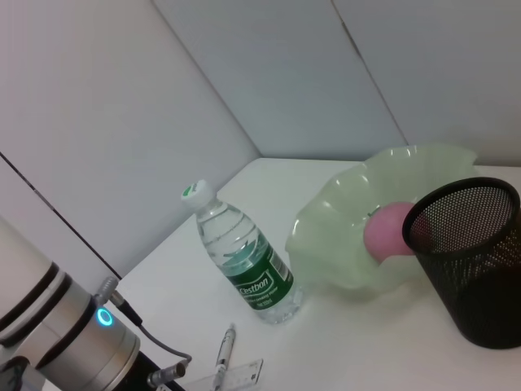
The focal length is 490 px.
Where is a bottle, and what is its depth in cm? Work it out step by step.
Pixel: (245, 261)
Edge pixels: (191, 186), (290, 318)
Apparent span = √((290 − 191)² + (318 − 186)²) = 165 px
Physical span ≈ 18.1 cm
Distance from the camera = focal length × physical span / apparent span = 490 × 18.1 / 165 = 53.8 cm
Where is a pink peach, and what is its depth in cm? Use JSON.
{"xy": [387, 232], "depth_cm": 47.6}
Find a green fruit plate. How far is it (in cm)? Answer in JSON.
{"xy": [342, 237], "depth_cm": 57.9}
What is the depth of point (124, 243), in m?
0.935
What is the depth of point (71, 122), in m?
0.854
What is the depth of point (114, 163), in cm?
90.0
